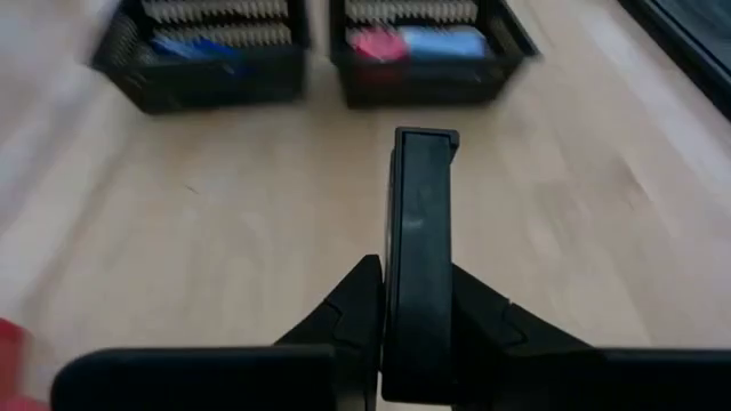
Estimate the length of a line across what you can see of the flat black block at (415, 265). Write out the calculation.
Real size ≈ 1.3 cm
Edges: (387, 265), (450, 266)
Size in the image = √((450 − 387)² + (266 − 265)²) = 63 px
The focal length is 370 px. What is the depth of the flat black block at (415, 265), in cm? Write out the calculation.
Distance = focal length × real size ÷ size in the image = 370 × 1.3 ÷ 63 = 7.6 cm
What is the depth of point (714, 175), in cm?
26.8
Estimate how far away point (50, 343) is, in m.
0.181
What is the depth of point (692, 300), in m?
0.207
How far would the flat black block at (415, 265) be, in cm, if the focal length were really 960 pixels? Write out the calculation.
Distance = focal length × real size ÷ size in the image = 960 × 1.3 ÷ 63 = 19.8 cm
